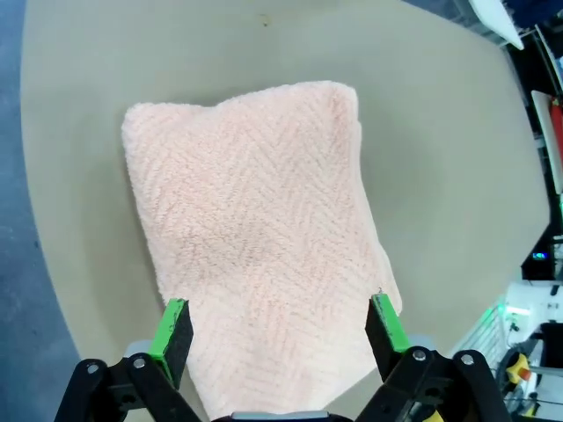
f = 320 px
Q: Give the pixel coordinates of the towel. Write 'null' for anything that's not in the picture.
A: (256, 221)
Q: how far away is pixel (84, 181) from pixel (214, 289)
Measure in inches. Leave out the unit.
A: 5.3
